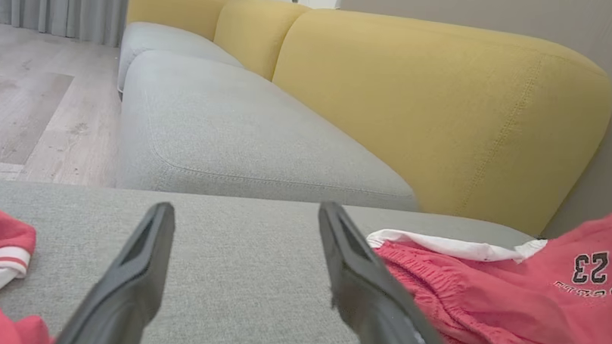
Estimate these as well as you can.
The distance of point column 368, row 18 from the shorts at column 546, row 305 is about 1096 mm.
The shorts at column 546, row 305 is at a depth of 279 mm.
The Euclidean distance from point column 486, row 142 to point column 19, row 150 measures 1255 mm.
